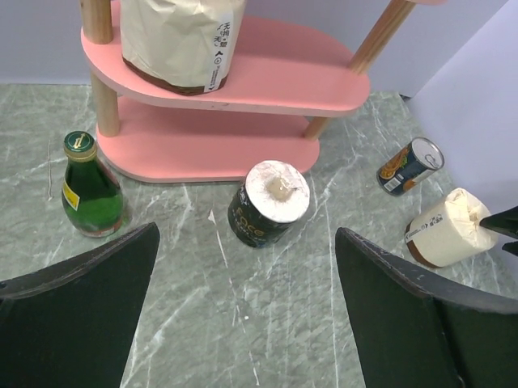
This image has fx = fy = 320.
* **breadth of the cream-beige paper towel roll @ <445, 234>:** 0.102 m
